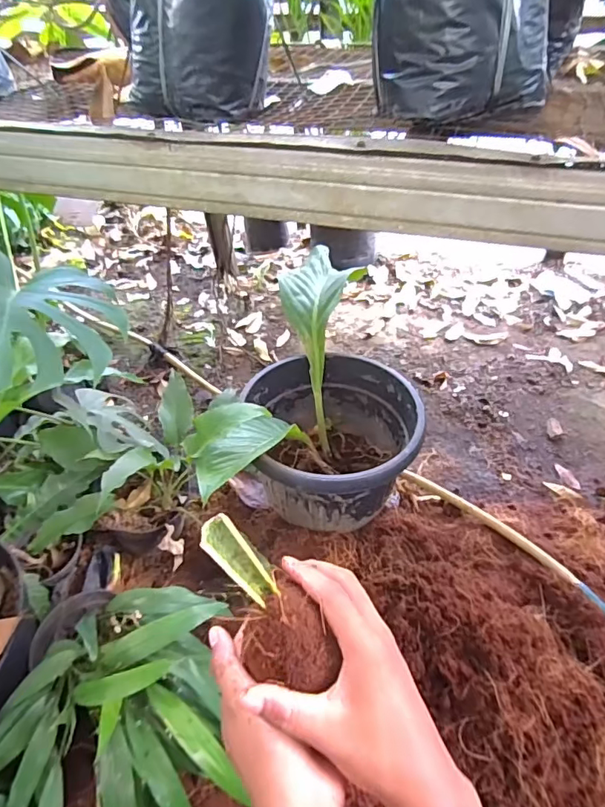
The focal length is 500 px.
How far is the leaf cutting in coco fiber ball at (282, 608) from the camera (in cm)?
34.2
